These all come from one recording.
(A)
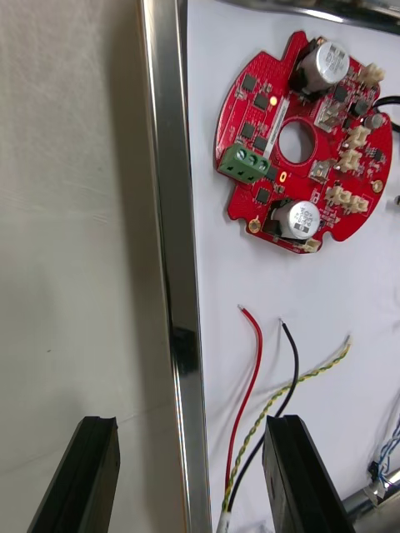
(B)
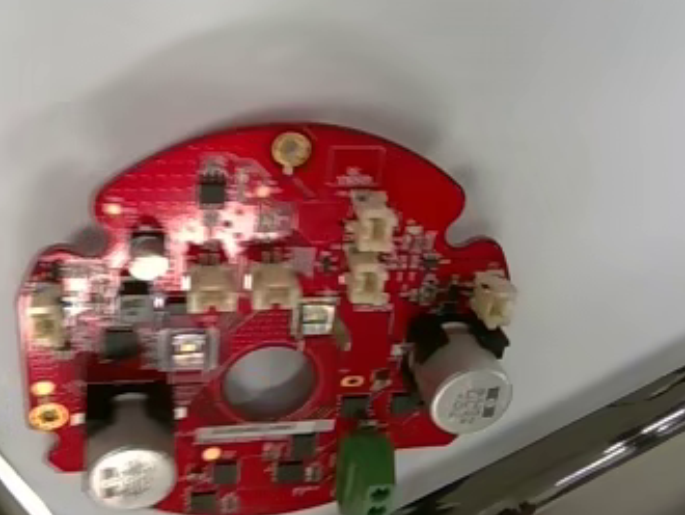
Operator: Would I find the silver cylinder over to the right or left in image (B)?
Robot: Left
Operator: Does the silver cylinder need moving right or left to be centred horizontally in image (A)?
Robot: Left
